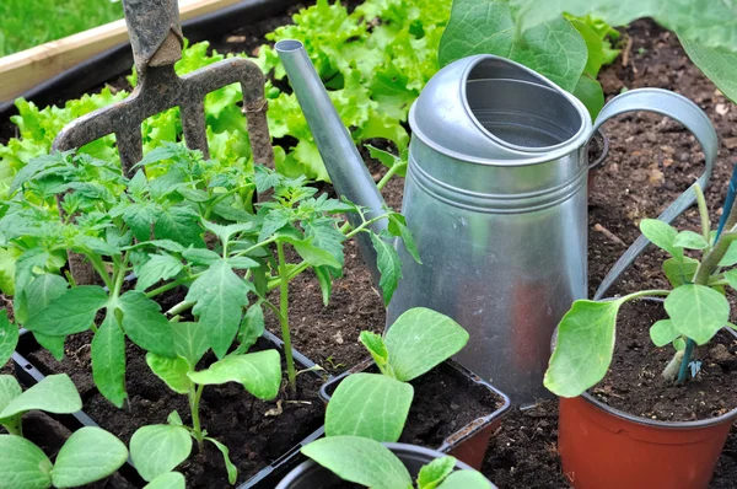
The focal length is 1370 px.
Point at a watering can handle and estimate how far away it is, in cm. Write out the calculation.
Location: (690, 123)
Endpoints: (600, 297), (673, 93)
Size in the image = sqrt((673 - 600)**2 + (297 - 93)**2) = 217 px
Physical size ~ 15.1 cm
Depth = focal length * physical size / size in the image = 1370 * 15.1 / 217 = 95.3 cm
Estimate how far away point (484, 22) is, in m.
1.089
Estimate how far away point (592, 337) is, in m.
0.912
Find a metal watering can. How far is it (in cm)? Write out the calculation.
Location: (494, 203)
Endpoints: (295, 41), (568, 306)
Size in the image = sqrt((568 - 295)**2 + (306 - 41)**2) = 380 px
Physical size ~ 27.7 cm
Depth = focal length * physical size / size in the image = 1370 * 27.7 / 380 = 99.9 cm
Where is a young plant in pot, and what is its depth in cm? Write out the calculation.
Location: (397, 391)
Endpoints: (326, 383), (507, 401)
Size in the image = sqrt((507 - 326)**2 + (401 - 383)**2) = 182 px
Physical size ~ 12.2 cm
Depth = focal length * physical size / size in the image = 1370 * 12.2 / 182 = 91.8 cm
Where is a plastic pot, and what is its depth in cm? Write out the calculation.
Location: (469, 433)
Endpoints: (342, 374), (496, 428)
Size in the image = sqrt((496 - 342)**2 + (428 - 374)**2) = 163 px
Physical size ~ 11.3 cm
Depth = focal length * physical size / size in the image = 1370 * 11.3 / 163 = 95.0 cm
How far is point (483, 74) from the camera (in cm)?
103.8
